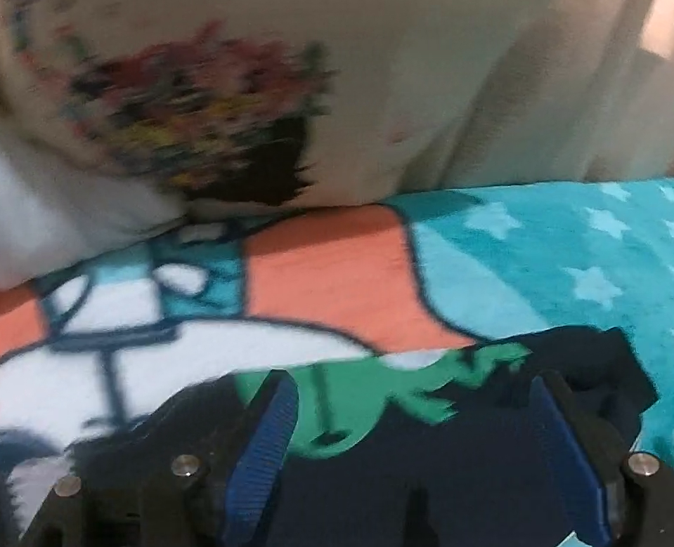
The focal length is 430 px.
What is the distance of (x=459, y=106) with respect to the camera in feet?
0.959

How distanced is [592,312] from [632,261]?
0.366 feet

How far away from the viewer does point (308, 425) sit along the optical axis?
0.218 m

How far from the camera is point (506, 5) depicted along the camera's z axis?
20.4 centimetres

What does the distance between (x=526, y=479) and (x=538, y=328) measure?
0.125 m

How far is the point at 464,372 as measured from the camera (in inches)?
9.58

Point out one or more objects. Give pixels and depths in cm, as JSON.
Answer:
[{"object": "floral cushion", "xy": [250, 23], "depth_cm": 17.2}, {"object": "dark navy pants", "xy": [390, 501], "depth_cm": 19.5}]

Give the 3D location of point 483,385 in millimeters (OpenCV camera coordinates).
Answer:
(86, 68, 240)

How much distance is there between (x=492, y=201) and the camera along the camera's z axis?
1.286 feet

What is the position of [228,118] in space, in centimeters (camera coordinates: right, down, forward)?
(-6.1, -8.2, 21.8)

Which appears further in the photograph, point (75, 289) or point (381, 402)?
point (75, 289)

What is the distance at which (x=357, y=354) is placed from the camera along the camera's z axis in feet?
0.876

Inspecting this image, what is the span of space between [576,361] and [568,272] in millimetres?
132

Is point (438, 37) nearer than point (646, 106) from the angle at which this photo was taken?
Yes

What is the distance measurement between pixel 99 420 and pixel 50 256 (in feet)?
0.379

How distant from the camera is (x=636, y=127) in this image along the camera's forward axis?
0.443 m

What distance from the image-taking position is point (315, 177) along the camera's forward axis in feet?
0.938

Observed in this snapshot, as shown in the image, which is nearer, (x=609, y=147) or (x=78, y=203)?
(x=78, y=203)
